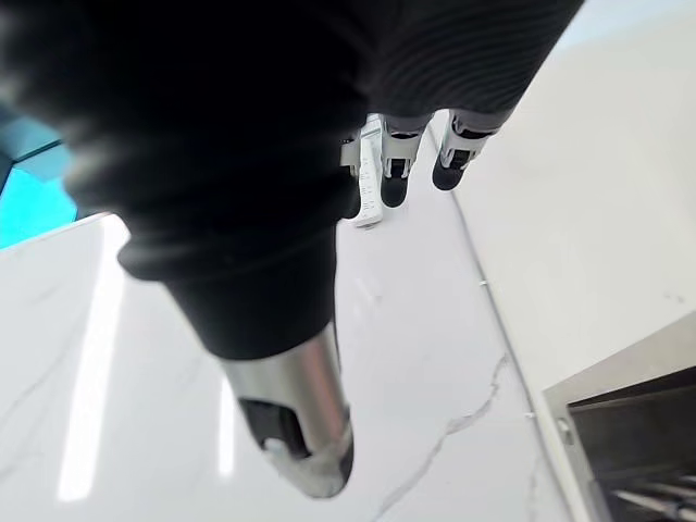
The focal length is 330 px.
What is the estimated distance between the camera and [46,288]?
2.642 ft

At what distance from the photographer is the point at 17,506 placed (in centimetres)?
59.3

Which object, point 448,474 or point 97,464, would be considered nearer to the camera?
point 448,474

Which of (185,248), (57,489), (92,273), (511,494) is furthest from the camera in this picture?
(92,273)

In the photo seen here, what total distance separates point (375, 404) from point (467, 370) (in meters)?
0.15

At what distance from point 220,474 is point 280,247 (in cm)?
62.2

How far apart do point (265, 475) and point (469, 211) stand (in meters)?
0.54

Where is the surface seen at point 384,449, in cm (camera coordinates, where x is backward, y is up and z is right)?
(-49.8, -26.4, 6.7)

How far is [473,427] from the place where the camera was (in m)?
0.47

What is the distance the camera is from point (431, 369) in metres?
0.52

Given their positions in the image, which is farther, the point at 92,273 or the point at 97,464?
the point at 92,273

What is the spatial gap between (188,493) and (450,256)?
1.948 ft

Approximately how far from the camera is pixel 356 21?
51 millimetres

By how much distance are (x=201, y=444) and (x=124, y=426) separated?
17.2 cm

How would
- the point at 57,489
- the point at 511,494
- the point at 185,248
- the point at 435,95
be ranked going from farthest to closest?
the point at 57,489 > the point at 511,494 > the point at 435,95 > the point at 185,248

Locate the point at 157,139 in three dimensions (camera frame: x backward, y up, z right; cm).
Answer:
(-4.5, 1.8, -2.5)

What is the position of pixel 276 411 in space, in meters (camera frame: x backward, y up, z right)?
(-0.065, -0.027, -0.012)

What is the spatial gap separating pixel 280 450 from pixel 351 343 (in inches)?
20.26

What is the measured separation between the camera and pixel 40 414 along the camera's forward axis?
663mm

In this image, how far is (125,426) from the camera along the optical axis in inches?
24.16

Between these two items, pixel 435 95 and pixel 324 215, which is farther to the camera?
pixel 435 95

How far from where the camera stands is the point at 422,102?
86 millimetres

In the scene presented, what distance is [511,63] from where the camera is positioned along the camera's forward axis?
0.238ft
